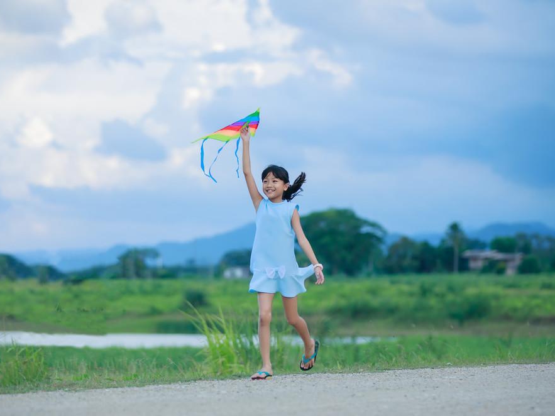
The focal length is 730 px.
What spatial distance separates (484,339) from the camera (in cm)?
2657

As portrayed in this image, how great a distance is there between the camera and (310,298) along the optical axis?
42.2 meters

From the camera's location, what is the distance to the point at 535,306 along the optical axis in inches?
1340

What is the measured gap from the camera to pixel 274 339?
33.1 ft

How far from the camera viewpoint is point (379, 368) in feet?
23.2

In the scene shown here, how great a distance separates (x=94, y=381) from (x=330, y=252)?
6521 cm

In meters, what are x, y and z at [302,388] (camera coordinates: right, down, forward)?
(0.19, 1.43, 5.75)

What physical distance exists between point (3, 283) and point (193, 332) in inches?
988

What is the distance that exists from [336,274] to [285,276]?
65615mm

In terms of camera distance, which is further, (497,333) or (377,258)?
(377,258)

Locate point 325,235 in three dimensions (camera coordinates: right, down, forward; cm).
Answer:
(478, 280, 7274)

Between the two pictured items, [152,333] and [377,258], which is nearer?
[152,333]

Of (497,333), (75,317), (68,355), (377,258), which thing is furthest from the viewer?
(377,258)

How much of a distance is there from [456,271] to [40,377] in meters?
70.6

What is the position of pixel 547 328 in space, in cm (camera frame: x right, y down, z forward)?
(1069, 480, 2900)

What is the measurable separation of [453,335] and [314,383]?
23.1m

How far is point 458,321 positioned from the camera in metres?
33.1

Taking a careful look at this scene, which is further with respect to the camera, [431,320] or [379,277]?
[379,277]

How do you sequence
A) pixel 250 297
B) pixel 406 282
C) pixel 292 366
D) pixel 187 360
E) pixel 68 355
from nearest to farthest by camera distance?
pixel 292 366
pixel 187 360
pixel 68 355
pixel 250 297
pixel 406 282

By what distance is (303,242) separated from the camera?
6.40m

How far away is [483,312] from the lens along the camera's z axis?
110ft

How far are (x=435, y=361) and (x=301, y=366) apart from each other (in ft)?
5.99

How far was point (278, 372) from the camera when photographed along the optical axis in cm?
727
